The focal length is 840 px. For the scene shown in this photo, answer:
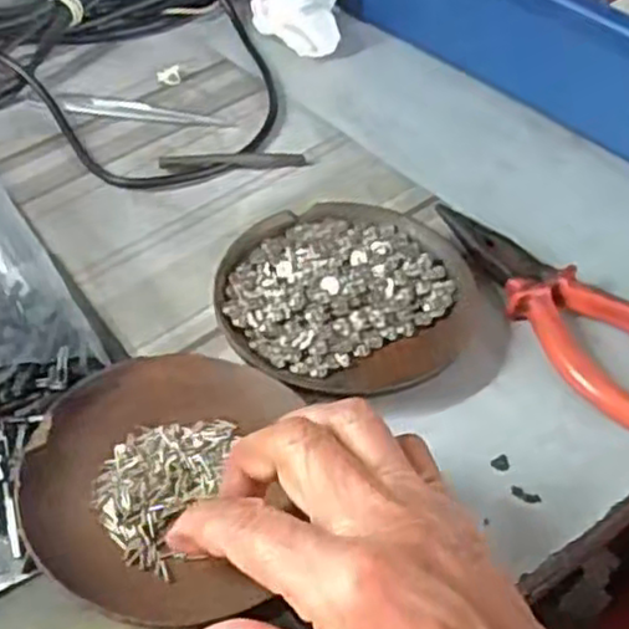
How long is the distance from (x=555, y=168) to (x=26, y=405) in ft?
1.01

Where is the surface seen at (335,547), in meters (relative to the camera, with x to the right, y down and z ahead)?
(0.006, 0.064, 0.230)

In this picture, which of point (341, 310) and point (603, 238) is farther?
point (603, 238)

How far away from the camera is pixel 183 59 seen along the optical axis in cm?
53.6

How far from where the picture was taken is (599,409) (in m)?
0.36

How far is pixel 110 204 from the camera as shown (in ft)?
1.45

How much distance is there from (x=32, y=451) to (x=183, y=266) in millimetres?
132

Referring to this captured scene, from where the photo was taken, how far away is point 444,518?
0.826 ft

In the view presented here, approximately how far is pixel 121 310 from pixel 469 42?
28.0cm

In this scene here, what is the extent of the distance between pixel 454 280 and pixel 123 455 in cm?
17.0

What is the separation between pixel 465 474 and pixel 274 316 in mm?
104

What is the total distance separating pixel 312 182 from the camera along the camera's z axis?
0.46 meters

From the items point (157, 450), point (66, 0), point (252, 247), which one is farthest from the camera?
point (66, 0)

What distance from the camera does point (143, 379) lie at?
34.3cm

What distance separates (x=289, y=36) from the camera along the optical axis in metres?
0.54

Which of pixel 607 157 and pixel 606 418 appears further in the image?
pixel 607 157

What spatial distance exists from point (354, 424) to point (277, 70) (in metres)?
0.32

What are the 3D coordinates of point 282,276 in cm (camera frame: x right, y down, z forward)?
(-1.5, -1.7, 38.4)

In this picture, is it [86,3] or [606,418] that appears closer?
[606,418]

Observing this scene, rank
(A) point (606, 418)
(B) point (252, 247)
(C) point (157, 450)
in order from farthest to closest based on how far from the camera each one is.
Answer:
1. (B) point (252, 247)
2. (A) point (606, 418)
3. (C) point (157, 450)

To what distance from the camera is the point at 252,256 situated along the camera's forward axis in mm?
395

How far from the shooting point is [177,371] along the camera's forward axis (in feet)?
1.14

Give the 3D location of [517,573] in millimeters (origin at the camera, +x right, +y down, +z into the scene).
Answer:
(74, 94, 310)
